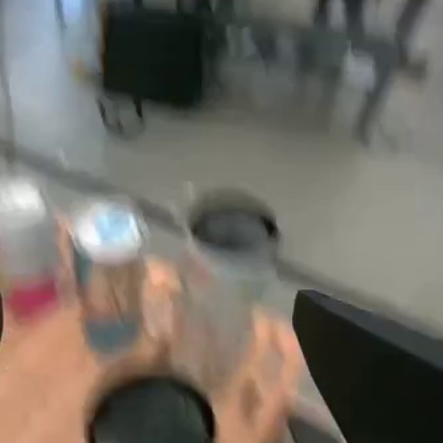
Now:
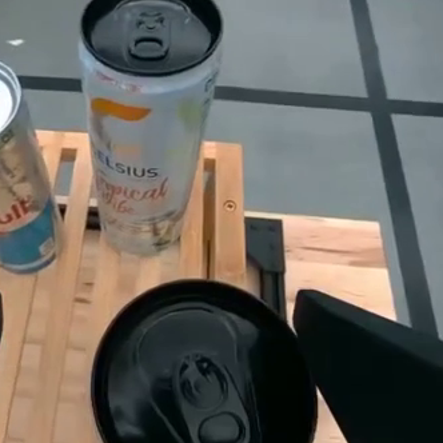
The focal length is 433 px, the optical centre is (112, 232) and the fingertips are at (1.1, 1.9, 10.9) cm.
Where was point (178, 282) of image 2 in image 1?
[170, 375]
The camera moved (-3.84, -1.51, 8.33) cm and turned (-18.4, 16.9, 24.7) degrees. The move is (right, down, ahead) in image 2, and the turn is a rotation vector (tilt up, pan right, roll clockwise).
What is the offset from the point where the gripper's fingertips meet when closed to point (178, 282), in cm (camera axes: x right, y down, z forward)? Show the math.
Same point in image 1: (170, 375)
Lens distortion: small
Without the rotation = (170, 375) rotated by (18.4, -16.9, -24.7) degrees = (67, 225)
Parallax in x = 67 - 178 = -111 px
Pixels from centre = 67 - 112 = -45 px
Depth = (focal length * move right - pixels from centre * move ahead) / parallax = (433 * (-3.84) - (-45) * 8.33) / (-111) = (-1662.72 - (-374.85)) / (-111) = -1287.87 / (-111) = 11.6 cm
Right of the camera = (x - centre x) * depth / focal length = (178 - 112) * 11.6 / 433 = 1.8 cm
Down from the camera = (y - centre y) * depth / focal length = (282 - 232) * 11.6 / 433 = 1.3 cm
From the fingertips = (right, down, depth) - fingertips = (1.8, 1.3, 11.6) - (1.1, 1.9, 10.9) = (0.7, -0.6, 0.7) cm
Would the fingertips close on that exact spot? maybe
